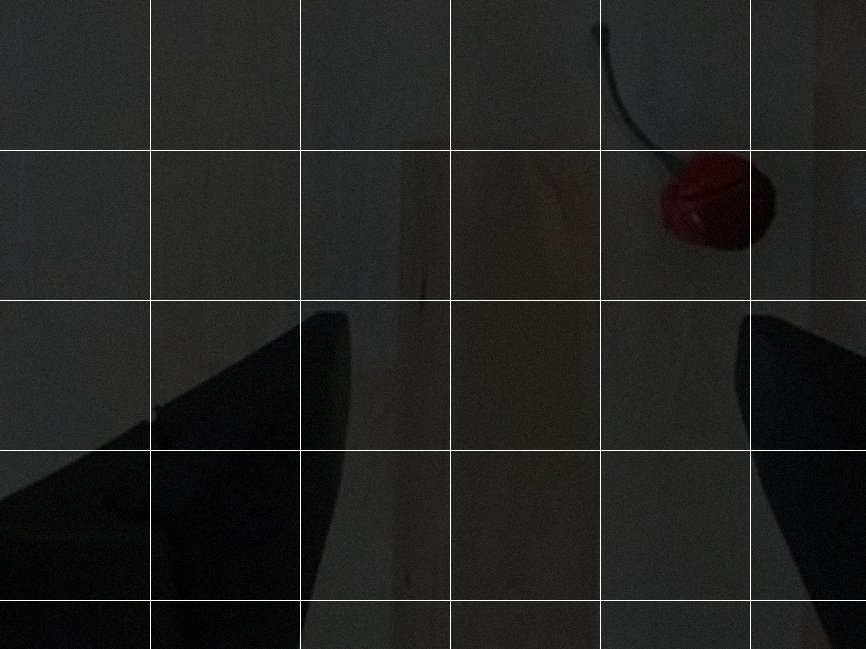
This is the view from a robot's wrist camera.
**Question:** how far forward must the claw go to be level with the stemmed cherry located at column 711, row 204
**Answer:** 6.0 cm

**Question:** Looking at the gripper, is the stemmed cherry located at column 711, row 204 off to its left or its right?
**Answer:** Right

